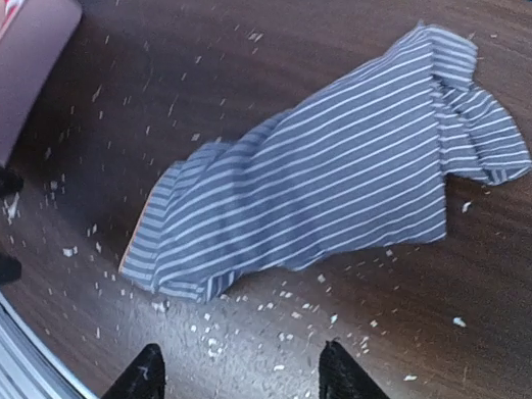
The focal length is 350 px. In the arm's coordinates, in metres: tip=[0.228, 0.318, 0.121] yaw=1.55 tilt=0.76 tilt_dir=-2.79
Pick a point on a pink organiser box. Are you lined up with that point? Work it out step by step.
Pink organiser box: at (5, 54)
Where the gripper would land, going straight down: (304, 316)
Offset right in the picture ≈ -0.256 m
Offset up in the picture ≈ 0.226 m
Picture right, in the arm's axes = (cos(yaw), sin(yaw)) = (cos(1.55), sin(1.55)) = (0.021, 1.000)
Picture up, in the arm's axes = (-sin(yaw), cos(yaw)) = (-1.000, 0.021)
Move = offset right × picture right + offset up × picture up = -0.256 × (0.021, 1.000) + 0.226 × (-1.000, 0.021) = (-0.231, -0.251) m
Goal = tip + move = (0.228, 0.318) + (-0.231, -0.251) = (-0.003, 0.067) m
Length of the move = √((-0.231)² + (-0.251)²) = 0.341 m
Lined up (within 0.02 m)? 0.341 ≥ 0.02, so no
